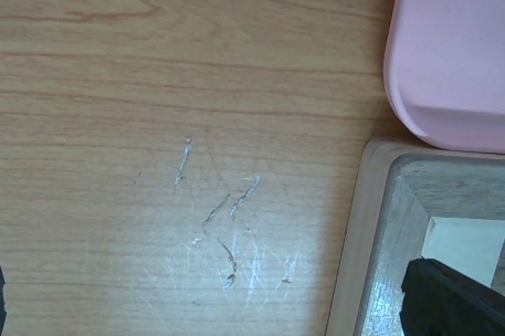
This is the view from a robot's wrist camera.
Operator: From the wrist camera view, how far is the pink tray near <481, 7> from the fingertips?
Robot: 6 inches
